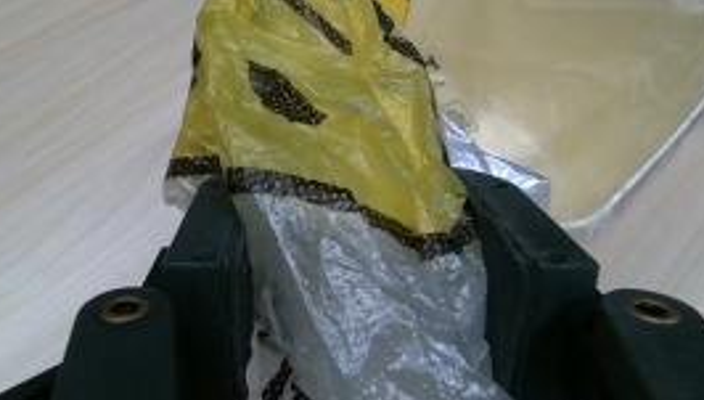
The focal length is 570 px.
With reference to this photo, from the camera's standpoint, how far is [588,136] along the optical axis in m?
0.334

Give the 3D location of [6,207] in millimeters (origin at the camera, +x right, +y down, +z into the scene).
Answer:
(-202, 5, 317)

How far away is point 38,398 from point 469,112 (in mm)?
344

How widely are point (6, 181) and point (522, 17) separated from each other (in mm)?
314

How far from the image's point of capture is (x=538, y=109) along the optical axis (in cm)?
35.4

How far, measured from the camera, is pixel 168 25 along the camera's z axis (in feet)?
1.312

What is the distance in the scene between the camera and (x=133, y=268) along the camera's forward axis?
31.1 cm

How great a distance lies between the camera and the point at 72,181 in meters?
0.331

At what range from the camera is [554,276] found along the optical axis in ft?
0.257

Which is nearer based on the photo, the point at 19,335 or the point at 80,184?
the point at 19,335

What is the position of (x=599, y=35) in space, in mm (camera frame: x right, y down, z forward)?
(125, -83, 299)

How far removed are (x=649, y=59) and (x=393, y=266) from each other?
0.825ft

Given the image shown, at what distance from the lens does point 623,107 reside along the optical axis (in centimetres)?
30.6

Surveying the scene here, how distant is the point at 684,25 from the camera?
0.266 metres

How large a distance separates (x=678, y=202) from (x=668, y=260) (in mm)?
45

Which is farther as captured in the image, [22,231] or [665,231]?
[665,231]
